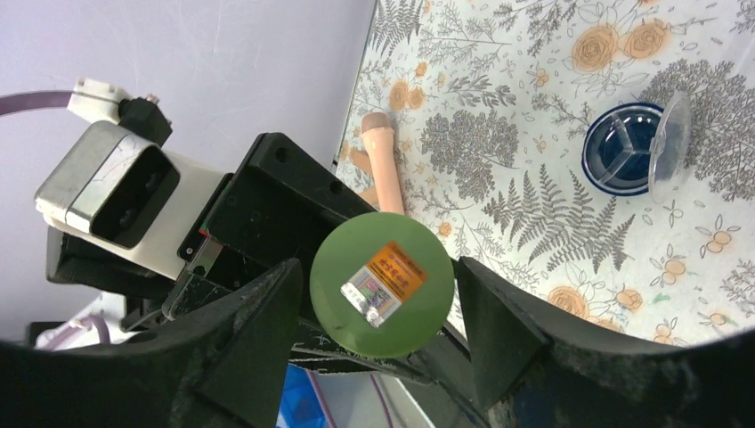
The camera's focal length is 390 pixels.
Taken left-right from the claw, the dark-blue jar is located 7.9 in to the right.
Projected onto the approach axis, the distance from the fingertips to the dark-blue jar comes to 6.5 in.
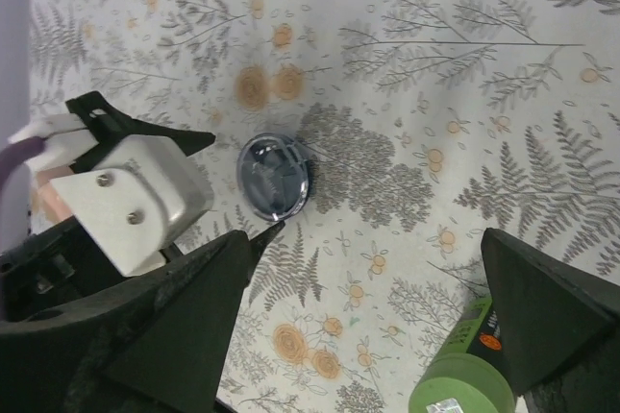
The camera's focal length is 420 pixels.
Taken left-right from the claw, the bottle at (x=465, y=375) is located 1.9 in to the right.
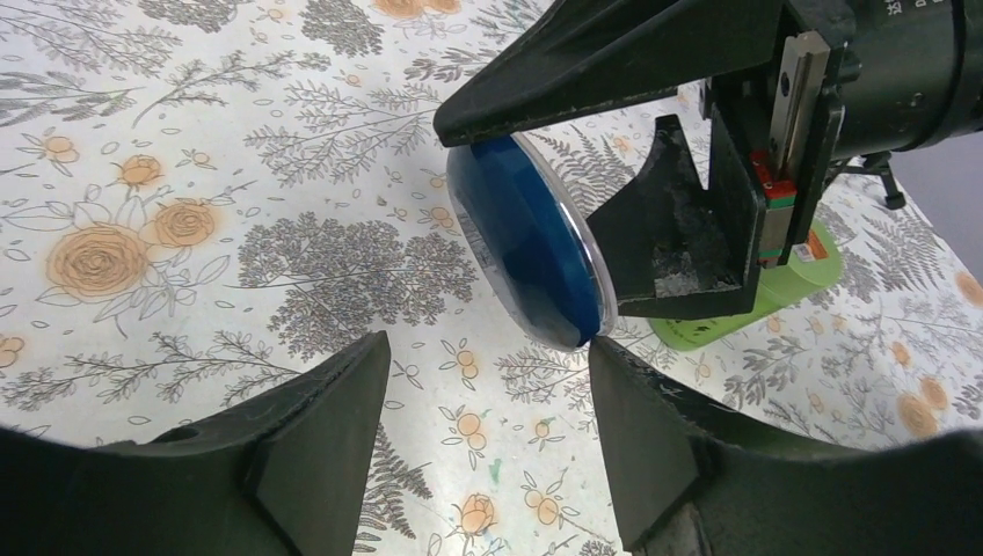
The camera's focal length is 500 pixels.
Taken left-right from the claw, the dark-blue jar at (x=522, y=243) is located 0.4 in to the right.
